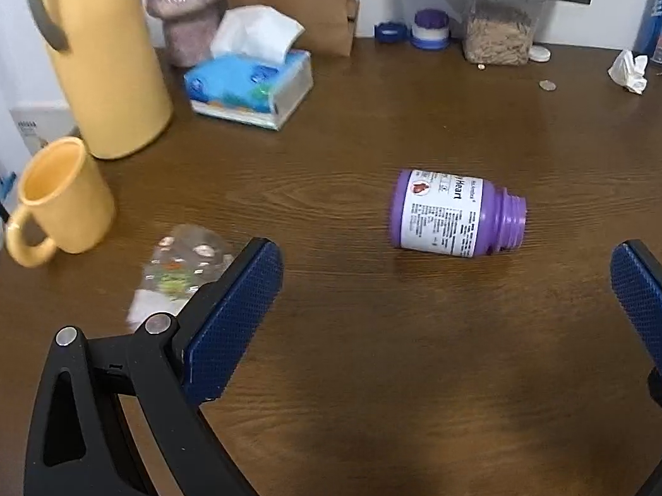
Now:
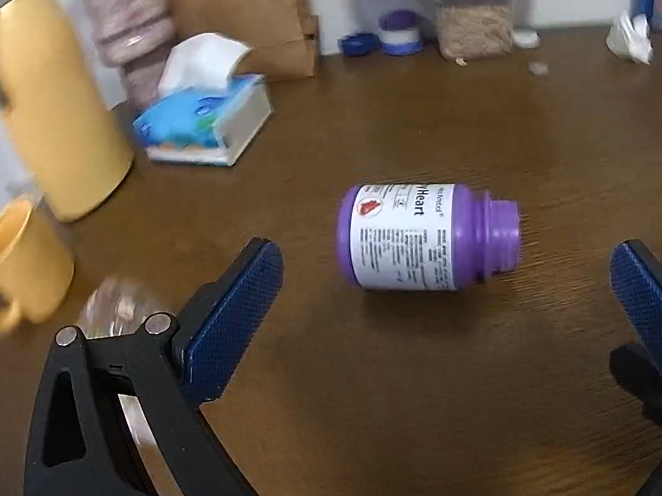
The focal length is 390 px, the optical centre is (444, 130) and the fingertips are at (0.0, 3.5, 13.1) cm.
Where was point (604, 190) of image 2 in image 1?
[594, 198]
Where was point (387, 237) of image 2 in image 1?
[432, 212]
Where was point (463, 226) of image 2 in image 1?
[488, 212]
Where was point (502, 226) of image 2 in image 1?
[514, 215]
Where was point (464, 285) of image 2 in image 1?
[477, 254]
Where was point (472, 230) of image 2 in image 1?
[493, 215]
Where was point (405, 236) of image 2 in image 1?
[446, 213]
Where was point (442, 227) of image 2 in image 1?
[473, 210]
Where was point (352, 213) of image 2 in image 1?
[406, 191]
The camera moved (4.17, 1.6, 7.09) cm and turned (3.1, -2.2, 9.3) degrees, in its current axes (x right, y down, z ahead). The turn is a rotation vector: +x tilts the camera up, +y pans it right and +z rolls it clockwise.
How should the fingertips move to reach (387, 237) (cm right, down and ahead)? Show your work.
In image 1: (432, 212)
Lens distortion: small
Corrected for the turn = (432, 212) rotated by (-3.1, 2.2, -9.3) degrees = (462, 234)
Disparity in x = 462 − 387 = 75 px
Pixels from centre = 462 − 444 = 18 px
Depth = (focal length × move right − pixels from centre × move ahead) / disparity = (390 × 4.17 − 18 × 7.09) / 75 = (1626.3 − 127.62) / 75 = 1498.68 / 75 = 20.0 cm
Right of the camera ≈ -3.0 cm
Down from the camera ≈ 5.7 cm
Offset = (right, down, depth) − fingertips = (-3.0, 5.7, 20.0) − (0.0, 3.5, 13.1) = (-3.0, 2.2, 6.9) cm
If I closed now, would that point be between the fingertips? no
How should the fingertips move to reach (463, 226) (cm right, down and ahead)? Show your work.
In image 1: (488, 212)
Lens distortion: small
Corrected for the turn = (488, 212) rotated by (-3.1, 2.2, -9.3) degrees = (518, 225)
Disparity in x = 518 − 463 = 55 px
Pixels from centre = 518 − 444 = 74 px
Depth = (focal length × move right − pixels from centre × move ahead) / disparity = (390 × 4.17 − 74 × 7.09) / 55 = (1626.3 − 524.66) / 55 = 1101.64 / 55 = 20.0 cm
Right of the camera ≈ 1.0 cm
Down from the camera ≈ 5.1 cm
Offset = (right, down, depth) − fingertips = (1.0, 5.1, 20.0) − (0.0, 3.5, 13.1) = (1.0, 1.6, 6.9) cm
If I closed now, would that point be between the fingertips? no
